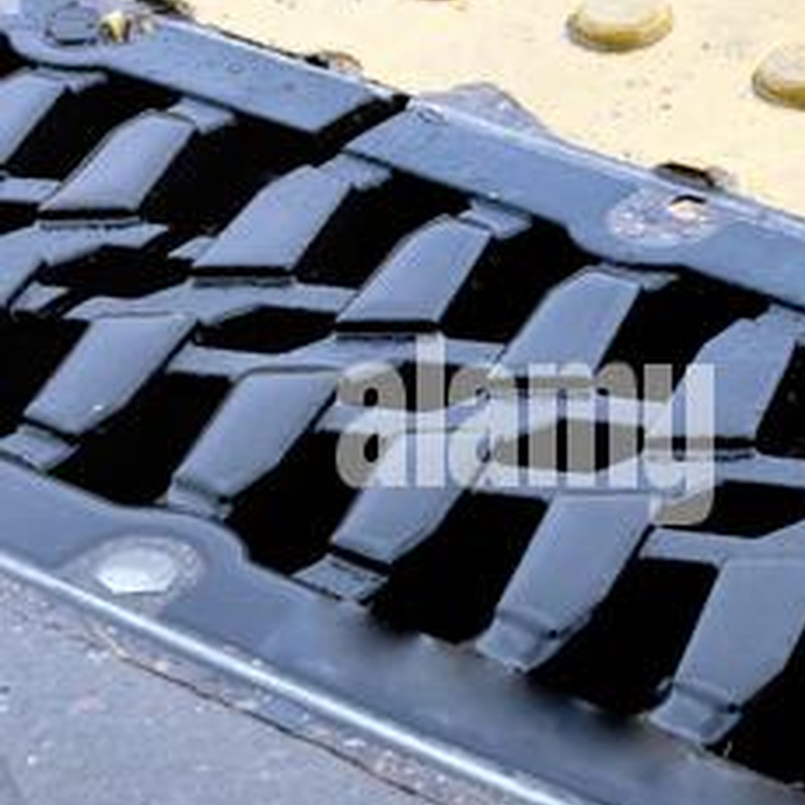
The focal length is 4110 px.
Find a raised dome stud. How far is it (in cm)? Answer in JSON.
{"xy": [621, 19], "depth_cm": 123.3}
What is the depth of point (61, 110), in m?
1.175
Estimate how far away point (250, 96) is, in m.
1.171
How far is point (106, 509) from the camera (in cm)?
103.1
